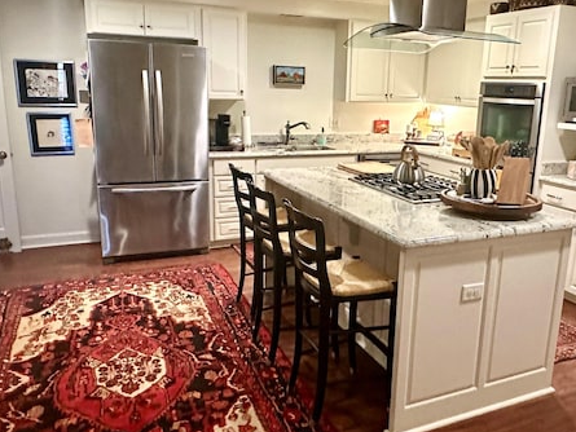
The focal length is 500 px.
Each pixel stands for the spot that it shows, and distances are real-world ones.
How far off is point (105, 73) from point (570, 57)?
362cm

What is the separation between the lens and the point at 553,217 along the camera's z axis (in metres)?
2.31

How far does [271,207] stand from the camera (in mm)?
2628

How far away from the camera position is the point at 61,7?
4.47 metres

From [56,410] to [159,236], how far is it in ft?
7.35

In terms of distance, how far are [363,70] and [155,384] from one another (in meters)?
3.83

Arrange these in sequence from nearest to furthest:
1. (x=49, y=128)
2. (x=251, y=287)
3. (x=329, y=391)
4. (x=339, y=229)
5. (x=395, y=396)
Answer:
1. (x=395, y=396)
2. (x=329, y=391)
3. (x=339, y=229)
4. (x=251, y=287)
5. (x=49, y=128)

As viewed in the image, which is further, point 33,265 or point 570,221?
point 33,265

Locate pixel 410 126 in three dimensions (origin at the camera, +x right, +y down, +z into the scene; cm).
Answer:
(143, -105, 574)

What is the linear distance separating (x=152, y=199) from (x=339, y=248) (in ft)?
7.92

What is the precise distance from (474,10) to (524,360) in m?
3.68

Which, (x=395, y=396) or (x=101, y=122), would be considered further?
(x=101, y=122)

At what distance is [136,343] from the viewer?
10.1 feet

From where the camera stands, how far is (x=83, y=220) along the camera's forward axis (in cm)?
500

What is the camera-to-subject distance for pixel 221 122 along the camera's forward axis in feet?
16.1

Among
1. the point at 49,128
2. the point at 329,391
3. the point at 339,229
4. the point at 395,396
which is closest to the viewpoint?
the point at 395,396

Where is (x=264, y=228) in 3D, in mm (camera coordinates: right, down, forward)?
(-126, 67, 2842)

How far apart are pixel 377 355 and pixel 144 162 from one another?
2621 mm

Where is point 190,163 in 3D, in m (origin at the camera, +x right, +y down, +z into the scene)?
(-0.85, -0.46, 4.50)

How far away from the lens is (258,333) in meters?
3.14

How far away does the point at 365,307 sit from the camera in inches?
117

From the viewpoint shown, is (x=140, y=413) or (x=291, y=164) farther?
(x=291, y=164)

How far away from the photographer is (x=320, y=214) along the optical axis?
330 cm
